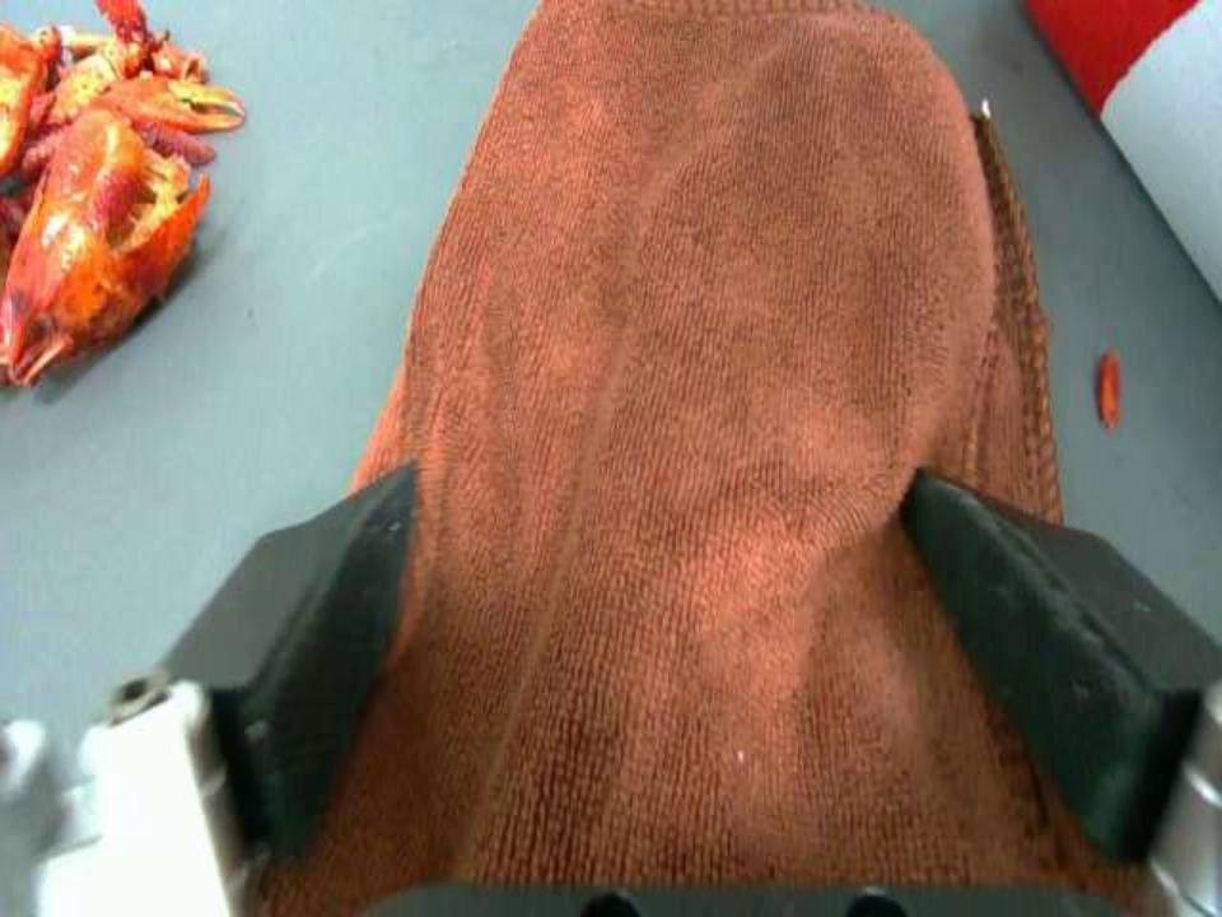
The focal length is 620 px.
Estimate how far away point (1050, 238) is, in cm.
15.5
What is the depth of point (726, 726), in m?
0.099
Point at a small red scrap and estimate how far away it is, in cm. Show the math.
Pixel: (1108, 387)
Endpoints: (1109, 349), (1109, 429)
Span in the image = 429 - 349 = 80 px
Actual span ≈ 1.6 cm
Distance from the camera = focal length * actual span / span in the image = 620 * 1.6 / 80 = 12.4 cm
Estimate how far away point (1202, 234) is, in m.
0.142
